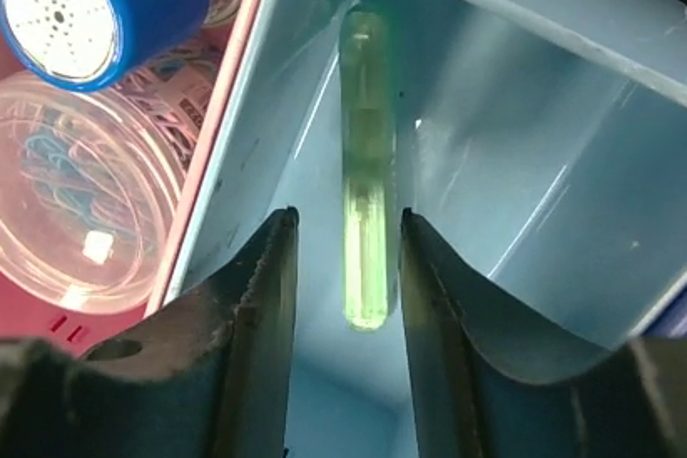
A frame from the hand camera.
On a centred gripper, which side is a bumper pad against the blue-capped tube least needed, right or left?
right
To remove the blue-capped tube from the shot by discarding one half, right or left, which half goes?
left
